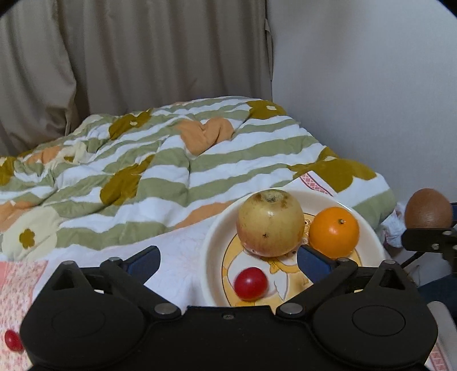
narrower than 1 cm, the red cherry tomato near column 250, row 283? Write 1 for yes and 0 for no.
0
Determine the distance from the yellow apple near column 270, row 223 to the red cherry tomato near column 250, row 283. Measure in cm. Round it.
Looks like 6 cm.
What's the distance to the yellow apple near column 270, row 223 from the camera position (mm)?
That's 195 mm.
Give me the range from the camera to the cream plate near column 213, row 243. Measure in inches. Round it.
Estimated at 9 in.
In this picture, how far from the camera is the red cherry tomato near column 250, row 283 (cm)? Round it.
Approximately 18 cm.
